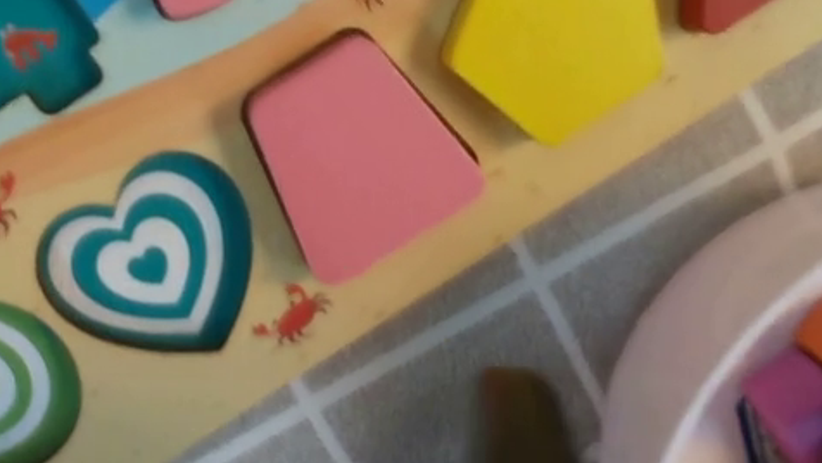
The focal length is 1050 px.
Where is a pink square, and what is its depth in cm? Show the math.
Location: (368, 166)
Opposite edges: (296, 67), (409, 240)
Size in the image = √((409 - 296)² + (240 - 67)²) = 207 px
Physical size ≈ 3.4 cm
Depth = focal length · physical size / size in the image = 1050 · 3.4 / 207 = 17.2 cm
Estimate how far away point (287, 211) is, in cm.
16.9
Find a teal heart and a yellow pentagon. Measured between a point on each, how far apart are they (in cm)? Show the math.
Teal heart: at (149, 270), depth ≈ 18.1 cm
Yellow pentagon: at (555, 33), depth ≈ 16.7 cm
Offset in the image plane ≈ 7.7 cm
Depth offset = 18.1 - 16.7 = 1.4 cm
Distance = √(offset in the image plane² + depth offset²) = √(7.7² + 1.4²) = 7.8 cm
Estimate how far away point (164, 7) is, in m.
0.160
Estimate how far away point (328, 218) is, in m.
0.170
